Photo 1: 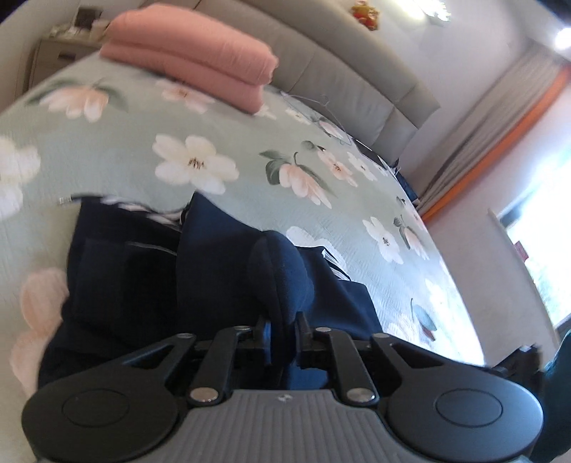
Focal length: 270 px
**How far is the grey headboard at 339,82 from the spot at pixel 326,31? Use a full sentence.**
As the crow flies, the grey headboard at 339,82 to the spot at pixel 326,31 is 31.6 centimeters.

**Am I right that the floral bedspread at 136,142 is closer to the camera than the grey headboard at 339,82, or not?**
yes

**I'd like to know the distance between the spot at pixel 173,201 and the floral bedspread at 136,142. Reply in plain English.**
Straight-line distance, the spot at pixel 173,201 to the floral bedspread at 136,142: 16.4 centimeters.

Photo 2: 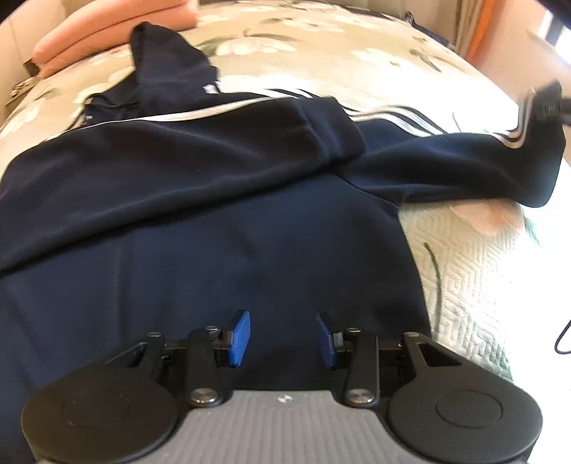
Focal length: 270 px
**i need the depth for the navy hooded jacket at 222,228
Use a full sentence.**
The distance from the camera to the navy hooded jacket at 222,228 is 21.2 centimeters.

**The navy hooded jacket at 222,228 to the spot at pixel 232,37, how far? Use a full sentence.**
The spot at pixel 232,37 lies at a distance from the navy hooded jacket at 222,228 of about 60.3 centimeters.

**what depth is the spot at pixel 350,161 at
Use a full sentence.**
Measured from the camera, the spot at pixel 350,161 is 24.4 centimeters away.

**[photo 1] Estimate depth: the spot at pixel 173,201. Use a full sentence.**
The distance from the camera to the spot at pixel 173,201 comes out to 39.5 centimeters.

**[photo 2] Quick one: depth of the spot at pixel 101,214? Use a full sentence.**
From where the picture was taken, the spot at pixel 101,214 is about 20.6 centimeters away.

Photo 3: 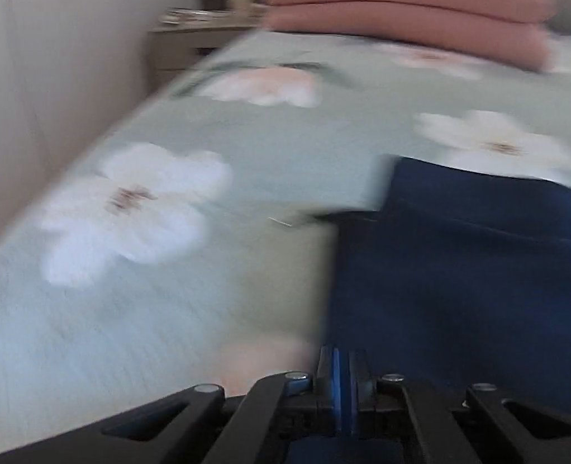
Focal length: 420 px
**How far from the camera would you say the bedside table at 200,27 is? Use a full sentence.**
From the lens, the bedside table at 200,27 is about 131.9 centimeters away.

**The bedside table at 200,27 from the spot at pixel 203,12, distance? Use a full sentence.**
The actual distance between the bedside table at 200,27 and the spot at pixel 203,12 is close to 13.9 centimeters.

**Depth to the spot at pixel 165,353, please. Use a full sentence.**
The spot at pixel 165,353 is at a depth of 23.2 centimeters.

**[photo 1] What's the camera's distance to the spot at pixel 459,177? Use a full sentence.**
The camera depth at the spot at pixel 459,177 is 167.3 centimeters.

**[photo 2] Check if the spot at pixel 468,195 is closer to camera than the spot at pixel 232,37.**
yes

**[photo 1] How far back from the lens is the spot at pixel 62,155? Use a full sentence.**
The range from the camera to the spot at pixel 62,155 is 30.9 centimeters.

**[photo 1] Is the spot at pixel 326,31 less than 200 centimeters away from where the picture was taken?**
yes

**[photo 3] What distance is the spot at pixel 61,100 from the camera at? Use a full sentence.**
The camera depth at the spot at pixel 61,100 is 110.8 centimeters.

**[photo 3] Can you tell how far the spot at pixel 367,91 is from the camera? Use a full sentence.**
The distance between the lens and the spot at pixel 367,91 is 56.4 centimeters.

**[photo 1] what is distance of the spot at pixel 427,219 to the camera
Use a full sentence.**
The spot at pixel 427,219 appears at a camera distance of 193.8 centimeters.

